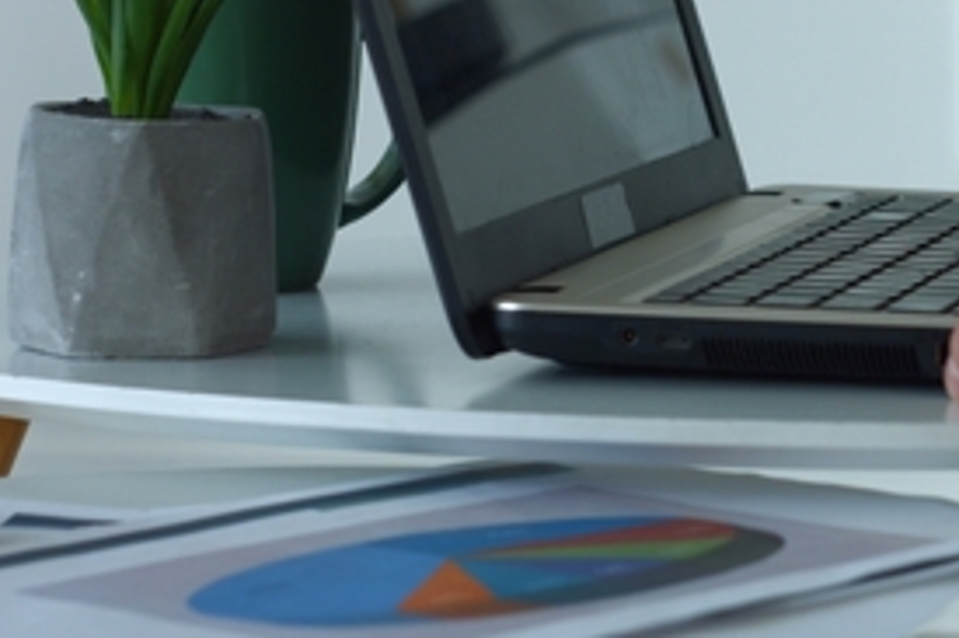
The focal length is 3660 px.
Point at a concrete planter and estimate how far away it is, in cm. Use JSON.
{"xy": [141, 235], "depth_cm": 121.7}
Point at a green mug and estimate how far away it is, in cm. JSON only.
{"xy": [298, 102], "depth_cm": 140.3}
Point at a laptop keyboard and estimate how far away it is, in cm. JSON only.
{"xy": [866, 259], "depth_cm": 126.9}
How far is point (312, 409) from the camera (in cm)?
114.4
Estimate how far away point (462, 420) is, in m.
1.121
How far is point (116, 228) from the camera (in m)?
1.217
